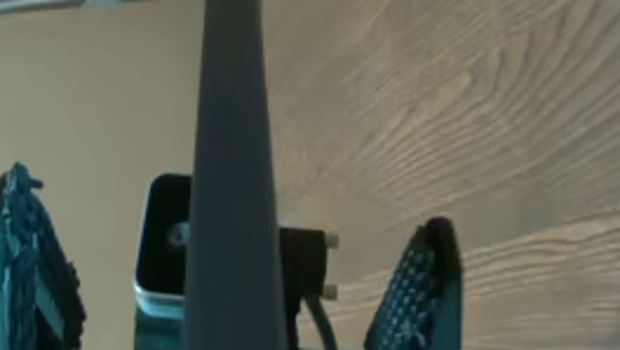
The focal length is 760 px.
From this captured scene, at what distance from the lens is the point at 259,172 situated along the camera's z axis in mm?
88

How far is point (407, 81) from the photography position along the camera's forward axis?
0.616 meters

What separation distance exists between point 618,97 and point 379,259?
321 mm

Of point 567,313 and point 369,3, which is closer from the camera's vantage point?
point 567,313

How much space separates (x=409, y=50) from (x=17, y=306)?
0.498 metres

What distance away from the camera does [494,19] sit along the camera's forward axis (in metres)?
0.514

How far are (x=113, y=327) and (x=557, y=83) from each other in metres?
0.603

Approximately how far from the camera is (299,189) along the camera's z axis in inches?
33.10

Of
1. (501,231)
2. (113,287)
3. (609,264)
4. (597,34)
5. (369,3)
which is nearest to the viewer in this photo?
(597,34)

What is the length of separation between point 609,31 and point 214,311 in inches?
16.31

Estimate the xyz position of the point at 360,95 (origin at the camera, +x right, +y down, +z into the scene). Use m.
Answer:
(0.044, -0.071, 0.682)

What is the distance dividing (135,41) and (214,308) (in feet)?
3.055

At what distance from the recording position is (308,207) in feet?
2.714

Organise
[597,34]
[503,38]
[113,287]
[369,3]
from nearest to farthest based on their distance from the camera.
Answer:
[597,34] → [503,38] → [369,3] → [113,287]

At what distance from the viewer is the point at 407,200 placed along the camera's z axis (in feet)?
2.145

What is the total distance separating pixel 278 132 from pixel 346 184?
5.67 inches

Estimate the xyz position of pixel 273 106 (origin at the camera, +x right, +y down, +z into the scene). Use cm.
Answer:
(-4.2, -7.6, 84.9)

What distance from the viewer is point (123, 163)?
3.035 feet

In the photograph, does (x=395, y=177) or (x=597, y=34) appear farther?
(x=395, y=177)

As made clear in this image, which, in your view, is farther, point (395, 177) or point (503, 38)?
point (395, 177)

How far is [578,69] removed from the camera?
0.462 m

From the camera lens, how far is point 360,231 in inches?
29.01

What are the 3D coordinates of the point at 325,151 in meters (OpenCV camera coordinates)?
(0.014, -0.024, 0.764)
